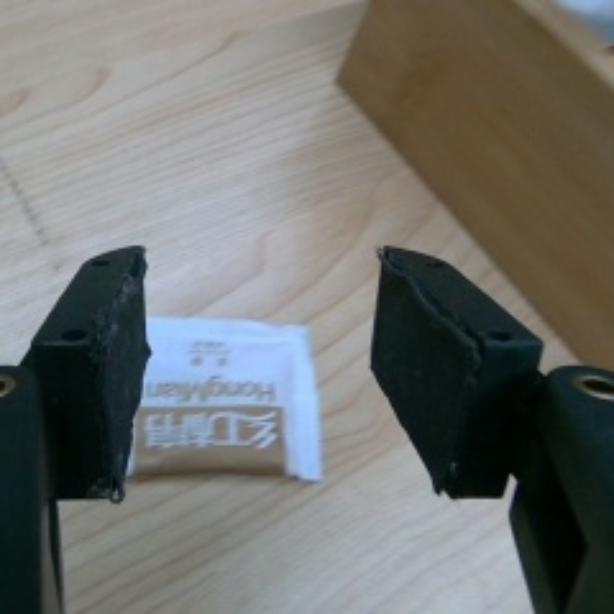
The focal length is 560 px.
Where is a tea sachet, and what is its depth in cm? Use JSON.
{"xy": [221, 405], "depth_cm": 17.0}
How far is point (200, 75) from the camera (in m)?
0.23
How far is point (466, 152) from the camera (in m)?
0.20
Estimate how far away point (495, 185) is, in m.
0.20
